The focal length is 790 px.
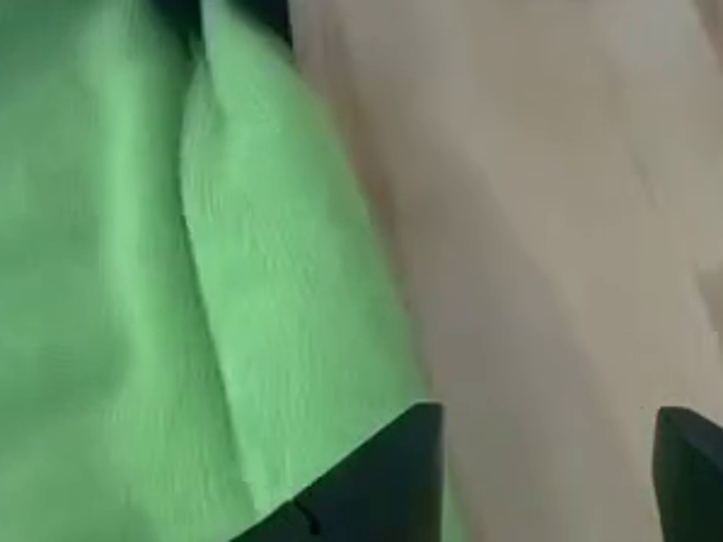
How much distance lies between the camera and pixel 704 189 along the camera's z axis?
228 mm

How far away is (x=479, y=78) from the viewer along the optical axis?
24.2 centimetres

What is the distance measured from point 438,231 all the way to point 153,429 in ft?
0.29

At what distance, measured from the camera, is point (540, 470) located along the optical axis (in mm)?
189

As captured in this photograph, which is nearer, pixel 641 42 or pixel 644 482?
pixel 644 482

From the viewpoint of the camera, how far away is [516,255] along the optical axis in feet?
0.70

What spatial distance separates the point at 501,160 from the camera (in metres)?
0.23

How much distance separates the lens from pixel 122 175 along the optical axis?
21.9cm

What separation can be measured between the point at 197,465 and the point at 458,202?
98 mm

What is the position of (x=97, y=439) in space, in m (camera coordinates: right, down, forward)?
(-0.060, 0.039, 0.192)

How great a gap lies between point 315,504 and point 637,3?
0.24 metres

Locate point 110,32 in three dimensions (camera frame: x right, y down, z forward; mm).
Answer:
(-69, -67, 239)

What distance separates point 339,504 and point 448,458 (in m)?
0.12

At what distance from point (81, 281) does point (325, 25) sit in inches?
4.18

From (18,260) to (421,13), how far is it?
137mm

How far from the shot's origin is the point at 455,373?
20.0cm

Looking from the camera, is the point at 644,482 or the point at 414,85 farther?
the point at 414,85

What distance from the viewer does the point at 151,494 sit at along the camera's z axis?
0.19 metres

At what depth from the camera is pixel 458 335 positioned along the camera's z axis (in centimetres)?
20.4

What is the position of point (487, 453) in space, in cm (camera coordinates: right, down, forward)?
(3.1, 4.5, 19.1)
